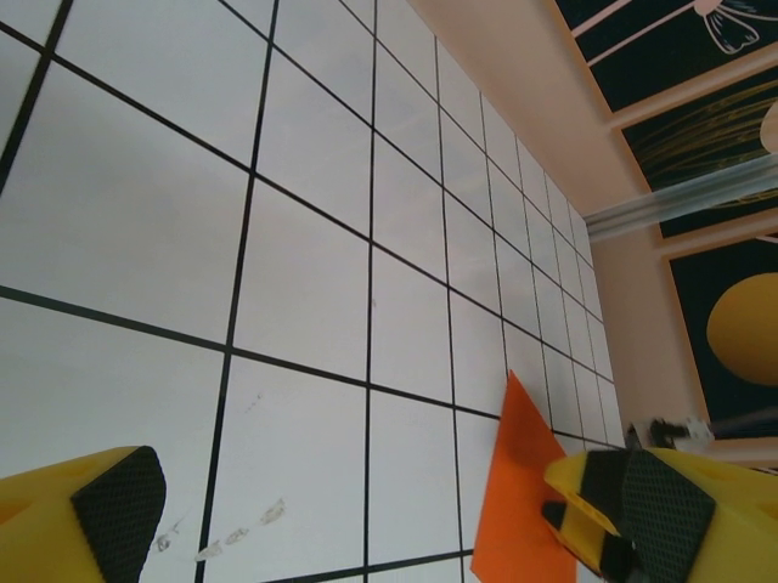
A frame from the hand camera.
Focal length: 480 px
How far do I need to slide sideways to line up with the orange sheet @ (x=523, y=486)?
Should be 0.118 m to the right.
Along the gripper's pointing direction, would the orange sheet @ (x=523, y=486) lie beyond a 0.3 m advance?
no
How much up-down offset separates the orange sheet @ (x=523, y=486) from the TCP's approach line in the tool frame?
Roughly 0.269 m down.
